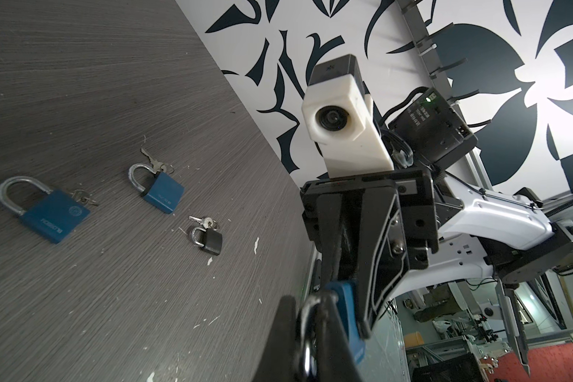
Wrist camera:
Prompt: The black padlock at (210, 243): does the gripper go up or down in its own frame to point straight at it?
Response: down

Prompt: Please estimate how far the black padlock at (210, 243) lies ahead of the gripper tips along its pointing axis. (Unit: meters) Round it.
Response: 0.22

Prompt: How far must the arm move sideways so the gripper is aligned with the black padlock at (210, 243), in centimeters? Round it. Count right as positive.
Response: -13

